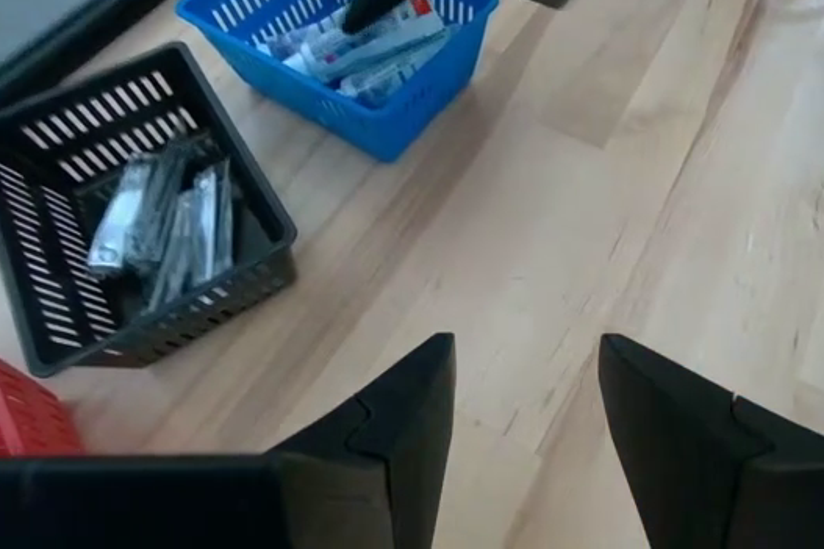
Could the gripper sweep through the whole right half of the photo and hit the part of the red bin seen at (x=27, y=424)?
no
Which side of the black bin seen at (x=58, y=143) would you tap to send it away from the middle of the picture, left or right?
right
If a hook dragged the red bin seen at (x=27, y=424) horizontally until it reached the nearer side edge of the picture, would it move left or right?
left
